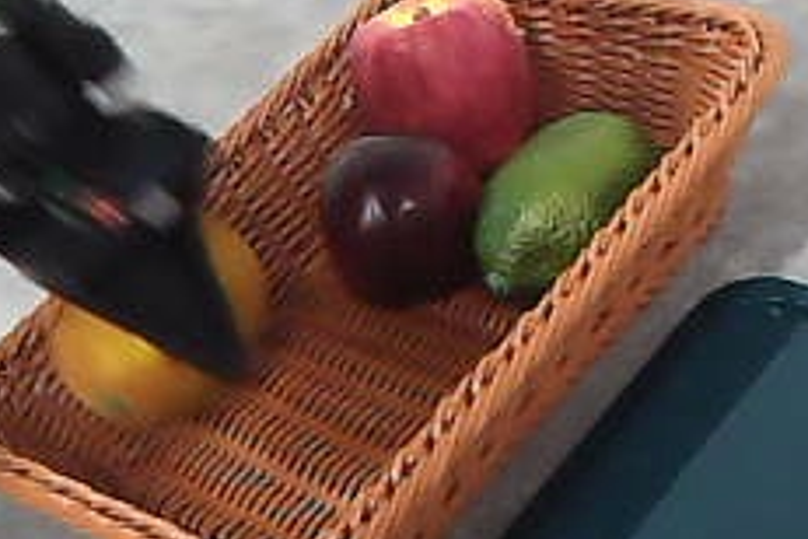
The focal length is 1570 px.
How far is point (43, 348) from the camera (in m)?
0.559
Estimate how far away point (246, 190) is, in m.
0.603
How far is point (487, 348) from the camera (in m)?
0.567
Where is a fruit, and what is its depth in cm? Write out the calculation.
Position in the image: (438, 64)
Edges: (360, 96), (531, 62)
Apparent span = √((531 - 360)² + (96 - 62)²) = 174 px
Actual span ≈ 6.6 cm
Distance from the camera = focal length · actual span / apparent span = 1570 · 6.6 / 174 = 59.6 cm
